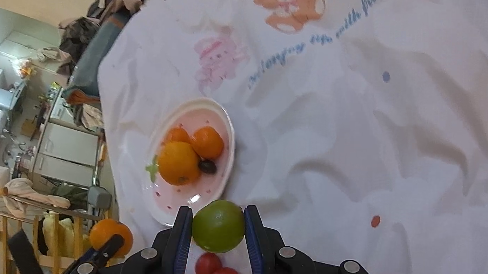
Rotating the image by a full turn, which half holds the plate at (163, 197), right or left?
Left
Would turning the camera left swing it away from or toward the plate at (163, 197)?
Toward
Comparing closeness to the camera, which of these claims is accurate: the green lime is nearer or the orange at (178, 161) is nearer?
The green lime is nearer
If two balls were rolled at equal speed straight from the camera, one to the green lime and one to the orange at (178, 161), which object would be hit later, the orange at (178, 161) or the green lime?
The orange
